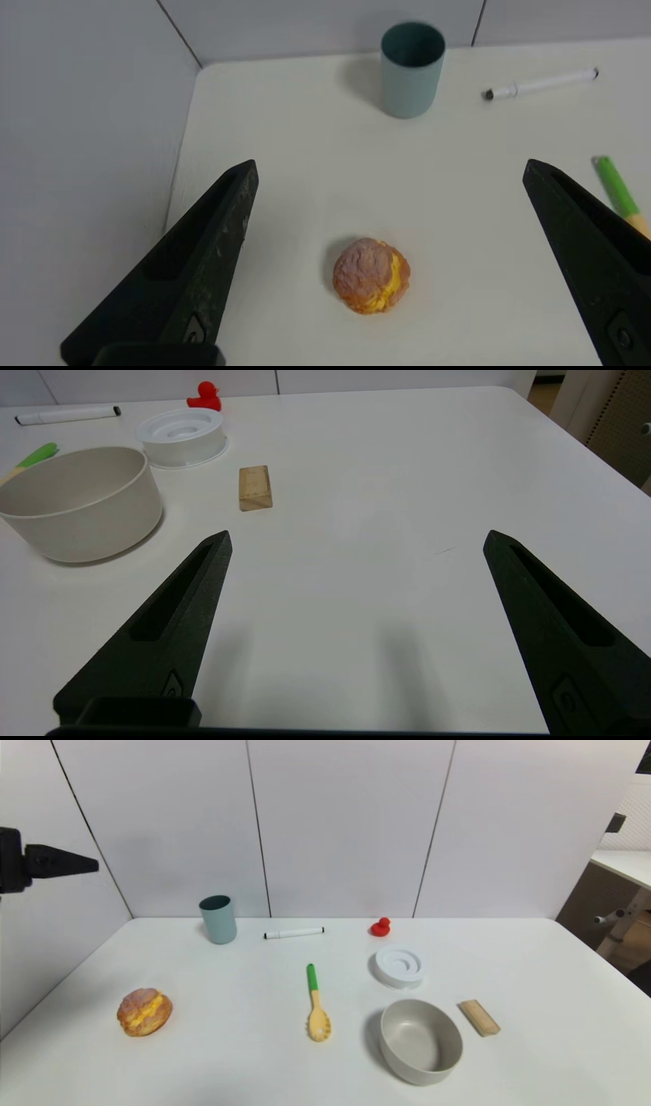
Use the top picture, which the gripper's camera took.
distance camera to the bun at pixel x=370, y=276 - 13.6 inches.
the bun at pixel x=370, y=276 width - 2.9 inches.
